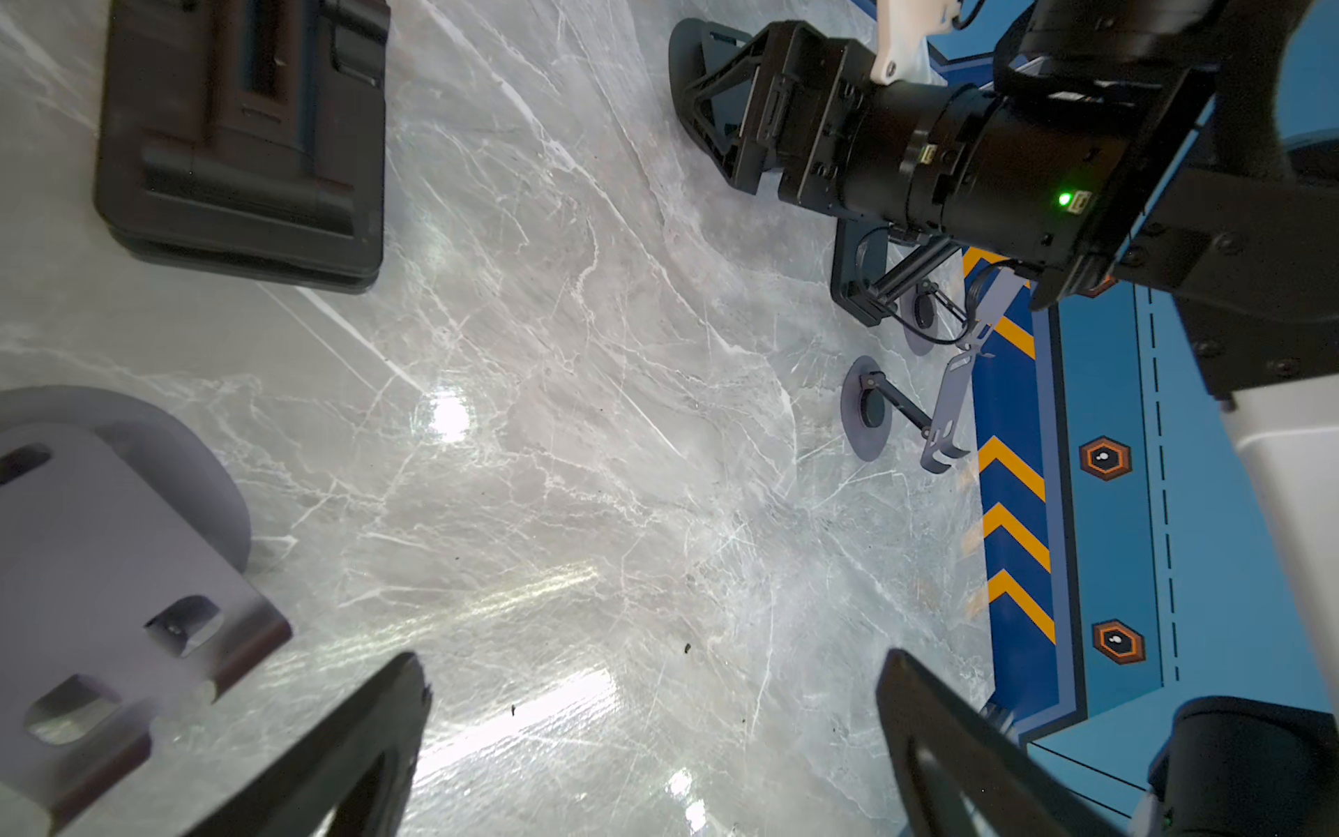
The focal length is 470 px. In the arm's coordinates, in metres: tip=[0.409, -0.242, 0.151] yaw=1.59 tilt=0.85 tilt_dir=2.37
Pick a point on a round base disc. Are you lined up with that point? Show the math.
Round base disc: pixel (867, 440)
Where the gripper would land if lowered straight down: (458, 563)
Offset right in the picture ≈ 0.337 m
Offset up in the picture ≈ 0.055 m
Picture right, in the arm's axes = (cos(yaw), sin(yaw)) = (cos(1.59), sin(1.59)) = (-0.019, 1.000)
Picture up, in the arm's axes = (-sin(yaw), cos(yaw)) = (-1.000, -0.019)
Move = offset right × picture right + offset up × picture up = 0.337 × (-0.019, 1.000) + 0.055 × (-1.000, -0.019) = (-0.061, 0.336) m
Goal = tip + move = (0.409, -0.242) + (-0.061, 0.336) = (0.348, 0.094) m
Length of the move = √((-0.061)² + 0.336²) = 0.341 m
Lined up (within 0.02 m)? 0.341 ≥ 0.02, so no
